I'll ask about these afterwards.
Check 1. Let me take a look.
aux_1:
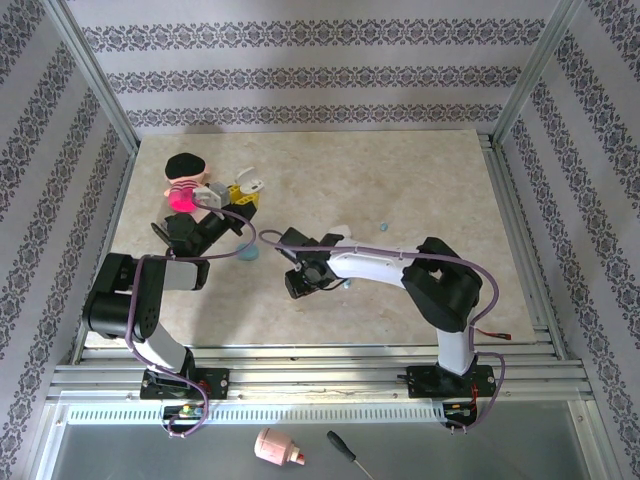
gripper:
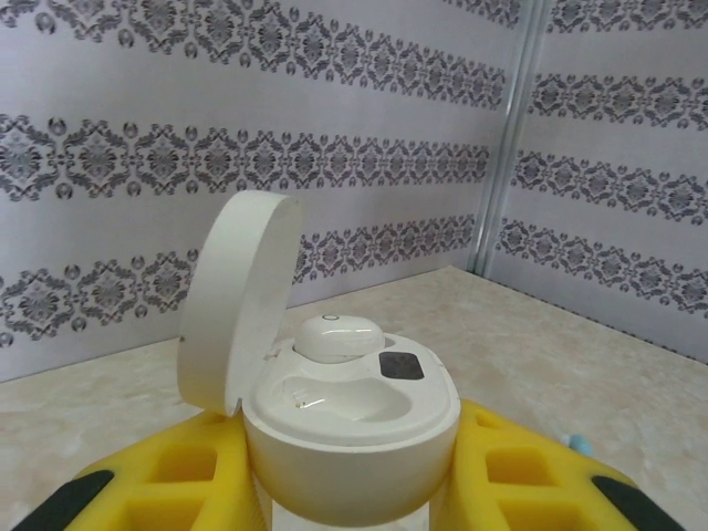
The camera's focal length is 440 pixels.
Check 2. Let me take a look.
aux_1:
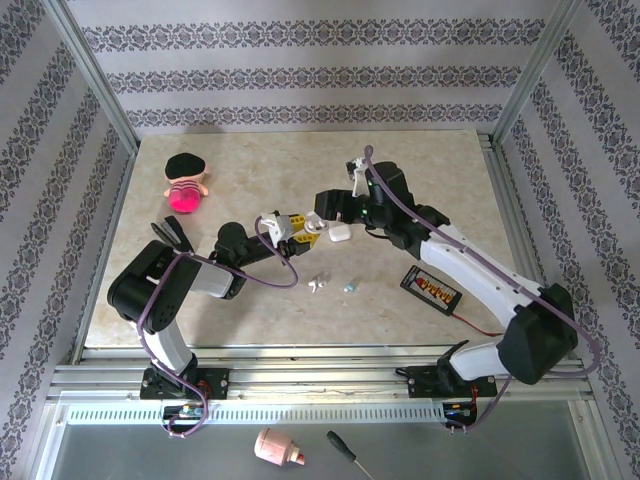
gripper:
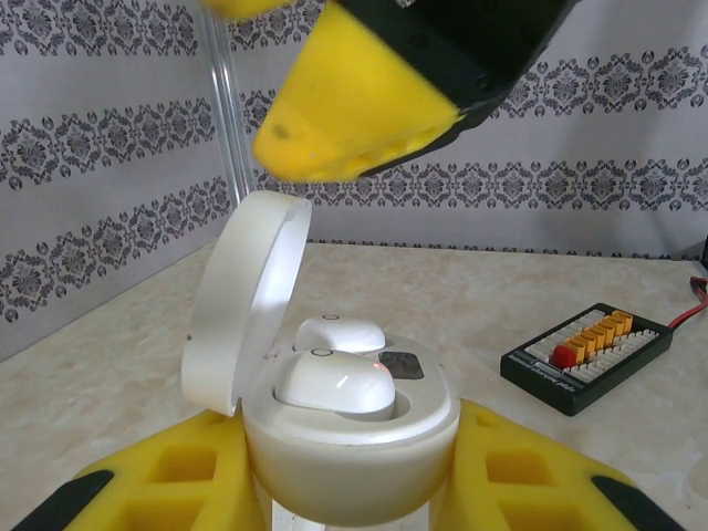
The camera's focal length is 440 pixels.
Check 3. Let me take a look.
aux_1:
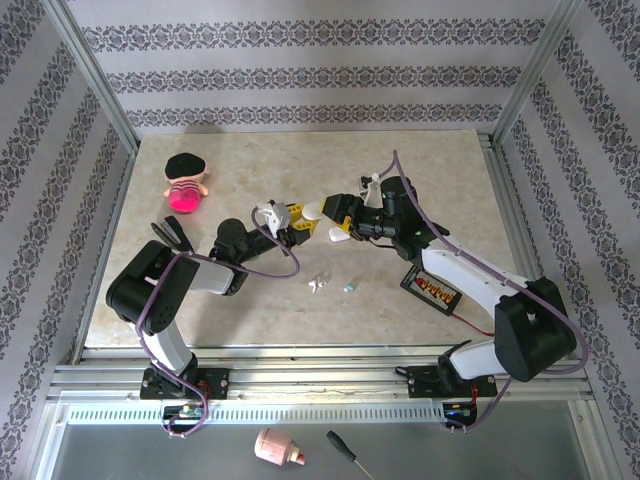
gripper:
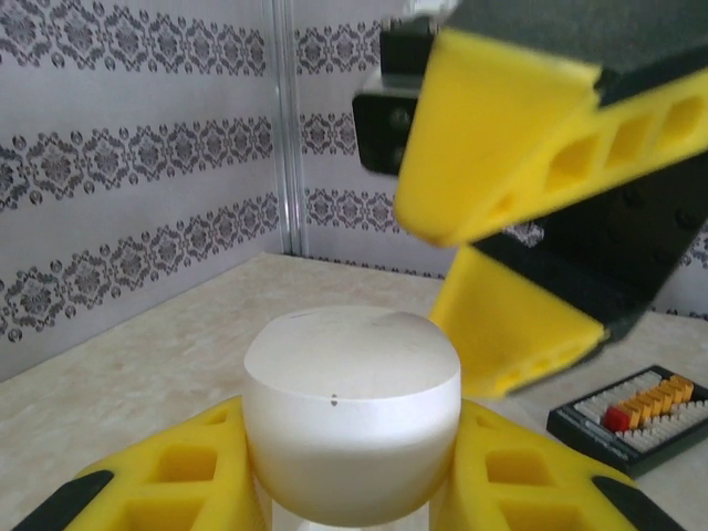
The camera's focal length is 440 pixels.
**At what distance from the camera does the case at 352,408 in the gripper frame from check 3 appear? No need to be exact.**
The depth is 6 cm.

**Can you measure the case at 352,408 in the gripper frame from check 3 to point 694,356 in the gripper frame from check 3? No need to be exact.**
Somewhere around 53 cm.

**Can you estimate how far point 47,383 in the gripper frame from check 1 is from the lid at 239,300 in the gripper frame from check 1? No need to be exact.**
approx 45 cm

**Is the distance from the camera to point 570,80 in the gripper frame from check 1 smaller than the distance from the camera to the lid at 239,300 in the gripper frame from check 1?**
nope

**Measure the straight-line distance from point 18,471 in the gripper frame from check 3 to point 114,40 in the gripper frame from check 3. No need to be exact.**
They're about 46 cm apart.

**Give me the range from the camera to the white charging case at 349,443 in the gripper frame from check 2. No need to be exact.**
Around 6 cm.

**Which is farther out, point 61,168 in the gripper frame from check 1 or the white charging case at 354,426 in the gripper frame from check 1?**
I'd go with point 61,168 in the gripper frame from check 1.

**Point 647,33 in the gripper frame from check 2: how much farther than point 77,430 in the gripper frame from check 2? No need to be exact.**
I'd say 17 cm.

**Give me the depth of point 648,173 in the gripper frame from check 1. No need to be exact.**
I'd estimate 68 cm.

